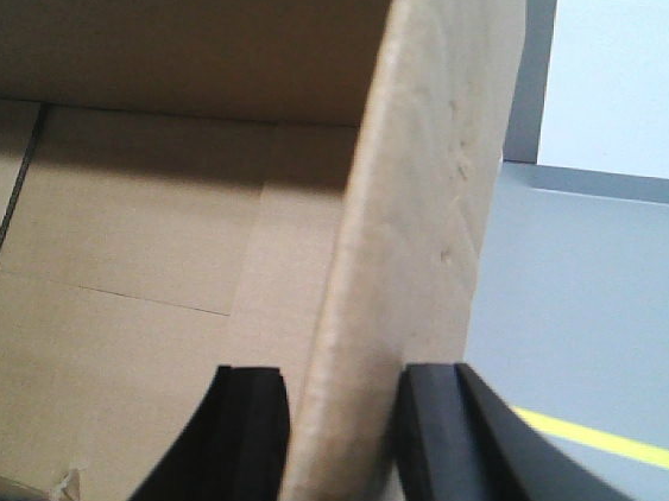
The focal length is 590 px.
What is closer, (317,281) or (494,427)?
(494,427)

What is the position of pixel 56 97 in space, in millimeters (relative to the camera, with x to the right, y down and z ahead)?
(-199, -109, 417)

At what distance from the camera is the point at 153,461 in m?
0.349

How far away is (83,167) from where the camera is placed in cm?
42.0

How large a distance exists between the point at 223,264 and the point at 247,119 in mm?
97

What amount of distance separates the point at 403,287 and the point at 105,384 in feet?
1.027

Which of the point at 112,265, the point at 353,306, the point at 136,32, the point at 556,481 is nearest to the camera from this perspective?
the point at 556,481

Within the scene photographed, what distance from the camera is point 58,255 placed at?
1.344ft

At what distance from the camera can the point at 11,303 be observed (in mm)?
412

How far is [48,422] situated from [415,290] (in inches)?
13.31

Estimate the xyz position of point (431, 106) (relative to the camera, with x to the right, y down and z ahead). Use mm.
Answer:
(20, -30, 119)

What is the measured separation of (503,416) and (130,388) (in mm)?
322

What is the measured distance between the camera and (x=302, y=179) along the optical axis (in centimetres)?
36.5

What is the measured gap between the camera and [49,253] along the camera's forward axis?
413 mm

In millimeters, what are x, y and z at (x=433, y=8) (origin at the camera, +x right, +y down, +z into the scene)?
(19, -47, 113)

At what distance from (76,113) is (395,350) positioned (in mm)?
394

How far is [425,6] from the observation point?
0.362 ft

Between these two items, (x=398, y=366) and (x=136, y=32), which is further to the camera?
(x=136, y=32)

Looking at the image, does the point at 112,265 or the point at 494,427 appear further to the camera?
the point at 112,265

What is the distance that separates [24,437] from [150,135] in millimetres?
216

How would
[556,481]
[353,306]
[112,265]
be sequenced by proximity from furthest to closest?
[112,265], [353,306], [556,481]

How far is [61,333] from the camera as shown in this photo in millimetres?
394

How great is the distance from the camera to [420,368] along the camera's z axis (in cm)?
10.7
